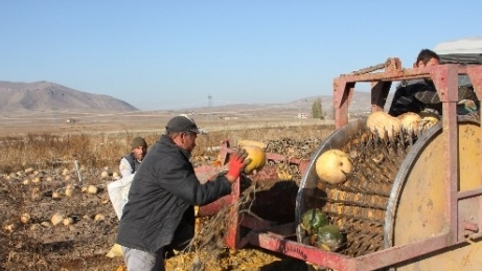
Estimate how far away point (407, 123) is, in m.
5.941
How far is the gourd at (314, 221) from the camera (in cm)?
556.6
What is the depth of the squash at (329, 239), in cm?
530.5
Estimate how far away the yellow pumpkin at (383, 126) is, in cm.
591.8
